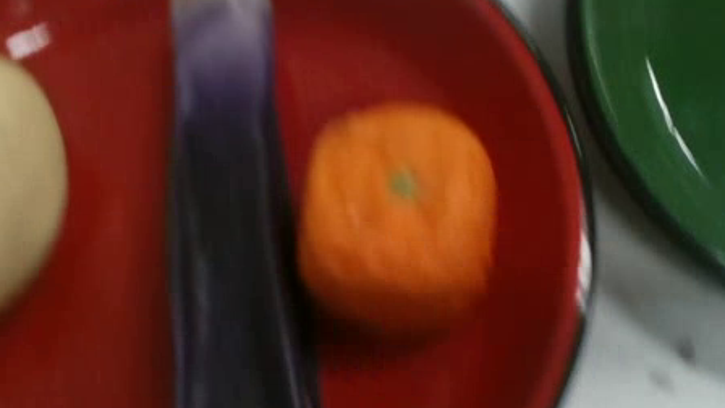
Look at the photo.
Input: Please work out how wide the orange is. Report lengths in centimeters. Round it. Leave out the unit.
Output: 5
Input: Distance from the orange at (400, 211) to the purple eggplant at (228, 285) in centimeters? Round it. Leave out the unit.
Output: 5
